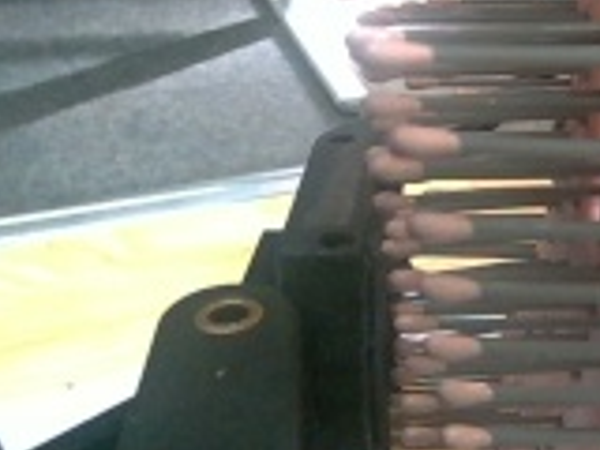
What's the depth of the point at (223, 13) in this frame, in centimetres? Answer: Roughly 176.2 cm.
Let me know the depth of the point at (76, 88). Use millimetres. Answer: Roughly 1506 mm.
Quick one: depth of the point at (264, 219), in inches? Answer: Roughly 16.7 in.
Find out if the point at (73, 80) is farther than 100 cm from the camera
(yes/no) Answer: Yes.
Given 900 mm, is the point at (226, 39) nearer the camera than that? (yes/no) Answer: No.
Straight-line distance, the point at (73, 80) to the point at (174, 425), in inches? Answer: Roughly 60.2 in.
